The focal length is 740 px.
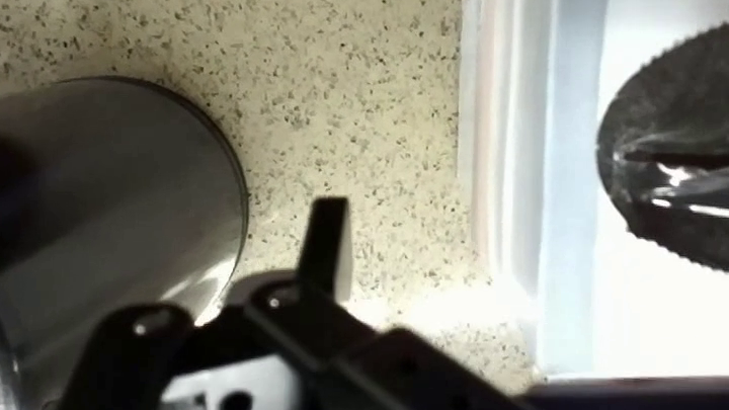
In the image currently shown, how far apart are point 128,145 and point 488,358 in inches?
9.73

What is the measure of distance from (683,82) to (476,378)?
160mm

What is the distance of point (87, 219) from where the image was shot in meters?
0.273

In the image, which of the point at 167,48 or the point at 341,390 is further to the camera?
the point at 167,48

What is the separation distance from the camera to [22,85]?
433 millimetres

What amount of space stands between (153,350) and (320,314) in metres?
0.024

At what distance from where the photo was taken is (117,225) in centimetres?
29.0

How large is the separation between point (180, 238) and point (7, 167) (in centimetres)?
9.6

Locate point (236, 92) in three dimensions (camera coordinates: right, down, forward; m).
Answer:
(-0.073, -0.065, 0.427)

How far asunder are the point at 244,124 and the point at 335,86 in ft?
0.186

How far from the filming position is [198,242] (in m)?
0.360

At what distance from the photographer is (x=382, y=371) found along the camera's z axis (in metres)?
0.092

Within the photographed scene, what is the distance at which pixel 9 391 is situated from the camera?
207mm

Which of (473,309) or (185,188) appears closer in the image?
(185,188)

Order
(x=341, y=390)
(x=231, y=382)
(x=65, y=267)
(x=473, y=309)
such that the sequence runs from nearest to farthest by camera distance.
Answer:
(x=341, y=390), (x=231, y=382), (x=65, y=267), (x=473, y=309)

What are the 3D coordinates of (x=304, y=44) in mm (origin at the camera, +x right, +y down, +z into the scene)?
(-34, -92, 420)

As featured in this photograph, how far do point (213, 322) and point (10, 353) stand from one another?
0.369ft

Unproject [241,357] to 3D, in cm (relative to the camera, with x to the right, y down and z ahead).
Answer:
(-1.8, 2.3, 11.5)

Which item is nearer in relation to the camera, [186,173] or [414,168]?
[186,173]

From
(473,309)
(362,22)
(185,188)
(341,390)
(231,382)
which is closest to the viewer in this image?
(341,390)

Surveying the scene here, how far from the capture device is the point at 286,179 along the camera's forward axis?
0.436m

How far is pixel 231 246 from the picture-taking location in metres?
0.411

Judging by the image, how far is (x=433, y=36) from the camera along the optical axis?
416 mm
